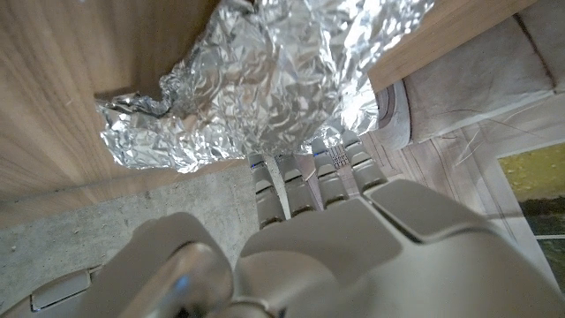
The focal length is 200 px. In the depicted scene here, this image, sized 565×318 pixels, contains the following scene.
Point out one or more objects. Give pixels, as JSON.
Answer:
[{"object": "bunched foil", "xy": [264, 88]}]

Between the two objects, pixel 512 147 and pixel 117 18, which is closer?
pixel 117 18

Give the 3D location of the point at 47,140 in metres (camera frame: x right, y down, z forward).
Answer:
(-0.204, -0.020, 0.174)

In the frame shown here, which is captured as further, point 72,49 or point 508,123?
point 508,123

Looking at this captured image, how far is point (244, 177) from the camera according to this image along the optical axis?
768 millimetres

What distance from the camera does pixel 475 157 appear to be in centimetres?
35.1

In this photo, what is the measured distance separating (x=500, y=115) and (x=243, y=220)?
68.9cm

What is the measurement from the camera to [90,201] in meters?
0.46

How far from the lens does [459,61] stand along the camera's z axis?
34.5 cm

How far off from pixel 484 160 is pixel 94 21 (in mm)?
515

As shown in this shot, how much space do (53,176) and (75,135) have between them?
127mm

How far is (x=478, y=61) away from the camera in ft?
1.07

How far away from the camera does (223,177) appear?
2.363ft

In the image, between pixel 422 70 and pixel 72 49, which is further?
pixel 422 70

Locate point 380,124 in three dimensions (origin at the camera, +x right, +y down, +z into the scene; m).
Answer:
(0.243, -0.088, 0.469)

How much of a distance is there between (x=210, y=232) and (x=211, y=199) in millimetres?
102

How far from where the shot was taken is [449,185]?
0.39 metres

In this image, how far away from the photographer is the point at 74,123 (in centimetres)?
16.6
